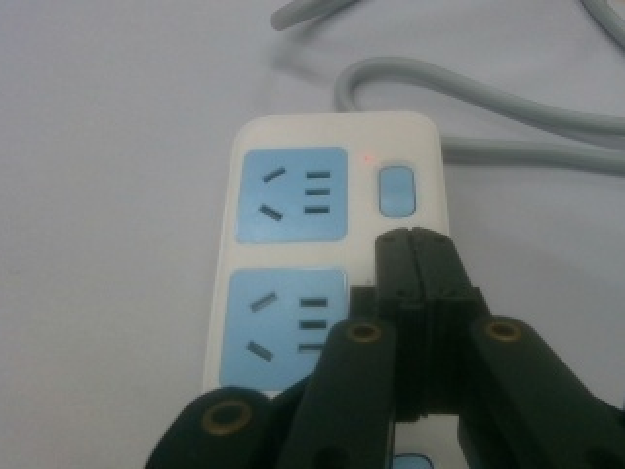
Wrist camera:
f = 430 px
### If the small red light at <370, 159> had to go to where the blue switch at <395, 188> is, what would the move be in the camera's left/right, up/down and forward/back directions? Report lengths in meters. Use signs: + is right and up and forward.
(+0.008, -0.010, -0.004)

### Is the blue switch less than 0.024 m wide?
Yes

